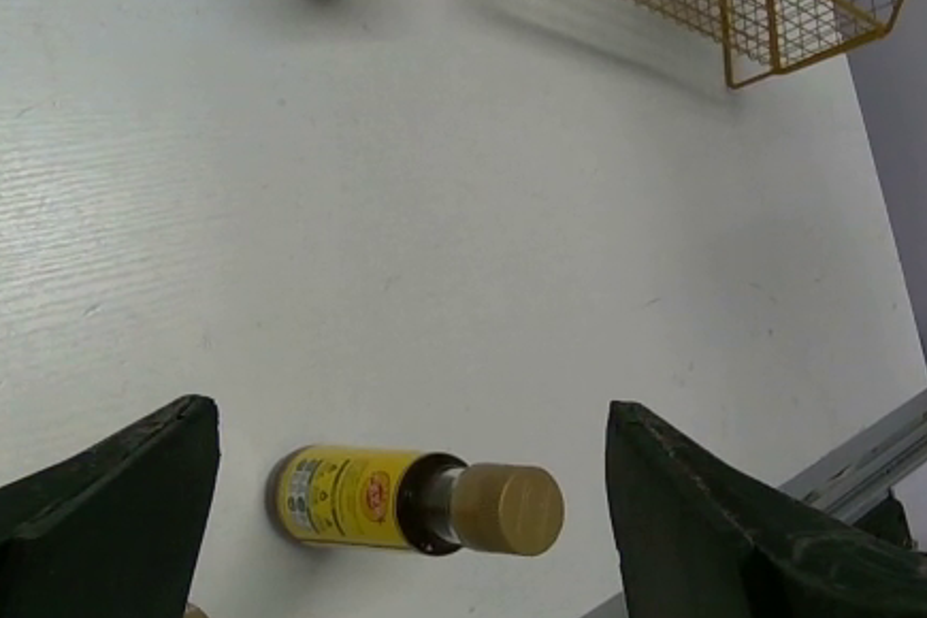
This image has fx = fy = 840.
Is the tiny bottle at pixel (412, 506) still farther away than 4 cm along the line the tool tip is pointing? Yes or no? Yes
